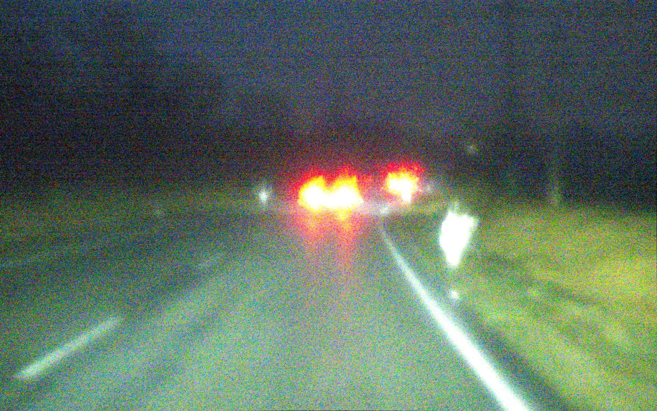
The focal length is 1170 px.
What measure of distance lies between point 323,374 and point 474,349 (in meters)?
2.16

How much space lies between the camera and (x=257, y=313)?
13.4 m

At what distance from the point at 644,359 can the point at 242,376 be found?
3803mm

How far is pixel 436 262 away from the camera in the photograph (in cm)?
2214

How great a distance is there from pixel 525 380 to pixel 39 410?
369 centimetres

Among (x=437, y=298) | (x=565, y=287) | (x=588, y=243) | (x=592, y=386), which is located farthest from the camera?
(x=588, y=243)

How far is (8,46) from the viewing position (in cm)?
4756

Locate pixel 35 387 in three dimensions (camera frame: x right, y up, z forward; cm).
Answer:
(-228, -145, 919)

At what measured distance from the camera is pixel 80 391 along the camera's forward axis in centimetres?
868

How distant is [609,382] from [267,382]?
263 centimetres

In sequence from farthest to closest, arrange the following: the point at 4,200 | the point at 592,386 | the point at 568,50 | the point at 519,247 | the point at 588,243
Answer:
the point at 4,200 → the point at 568,50 → the point at 519,247 → the point at 588,243 → the point at 592,386

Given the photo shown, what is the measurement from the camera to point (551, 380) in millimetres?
9368

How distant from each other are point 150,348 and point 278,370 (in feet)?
5.09

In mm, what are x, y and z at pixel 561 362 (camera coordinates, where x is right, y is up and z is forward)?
(2012, -1364, 10022)

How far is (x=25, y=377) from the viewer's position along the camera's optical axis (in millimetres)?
9253

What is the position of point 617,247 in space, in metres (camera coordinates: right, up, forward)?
(5.45, -0.85, 21.95)

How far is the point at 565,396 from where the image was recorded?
8.67m

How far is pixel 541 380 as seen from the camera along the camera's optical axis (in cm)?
940

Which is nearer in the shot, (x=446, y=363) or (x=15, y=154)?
(x=446, y=363)

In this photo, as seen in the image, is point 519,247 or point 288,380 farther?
point 519,247

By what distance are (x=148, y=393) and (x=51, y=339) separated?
3348mm

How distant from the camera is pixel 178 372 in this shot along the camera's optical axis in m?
9.45
